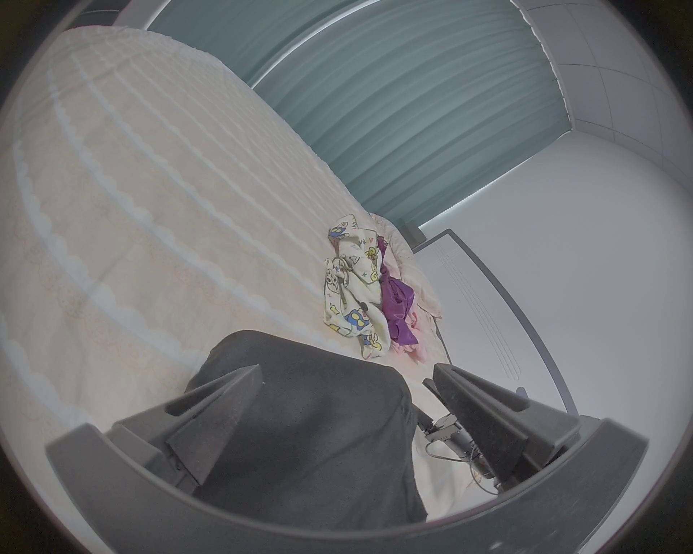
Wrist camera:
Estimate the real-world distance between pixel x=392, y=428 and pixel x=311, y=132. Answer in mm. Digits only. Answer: 1602
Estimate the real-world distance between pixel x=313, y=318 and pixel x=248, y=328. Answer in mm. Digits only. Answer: 97
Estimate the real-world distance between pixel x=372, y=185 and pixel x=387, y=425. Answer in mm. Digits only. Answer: 1570
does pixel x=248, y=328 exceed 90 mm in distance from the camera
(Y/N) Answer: Y
